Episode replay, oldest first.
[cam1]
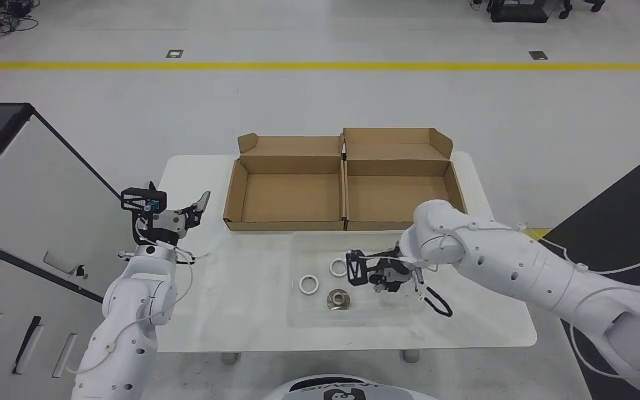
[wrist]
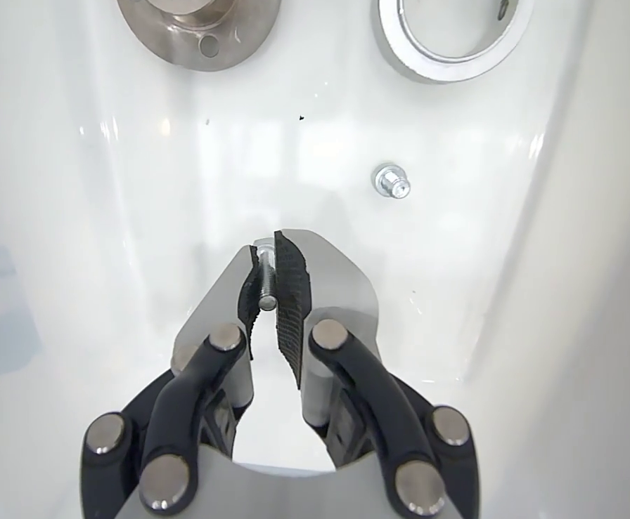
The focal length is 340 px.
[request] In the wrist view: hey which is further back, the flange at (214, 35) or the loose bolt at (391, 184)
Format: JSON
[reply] {"result": "loose bolt"}
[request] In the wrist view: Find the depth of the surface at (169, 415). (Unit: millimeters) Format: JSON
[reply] {"result_mm": 67}
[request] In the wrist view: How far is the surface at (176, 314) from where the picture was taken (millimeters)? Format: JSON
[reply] {"result_mm": 171}
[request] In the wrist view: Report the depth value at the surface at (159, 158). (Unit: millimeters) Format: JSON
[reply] {"result_mm": 137}
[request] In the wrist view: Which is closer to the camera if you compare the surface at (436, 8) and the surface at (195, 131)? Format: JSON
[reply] {"result": "surface at (436, 8)"}
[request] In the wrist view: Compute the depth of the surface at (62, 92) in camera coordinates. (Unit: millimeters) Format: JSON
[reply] {"result_mm": 126}
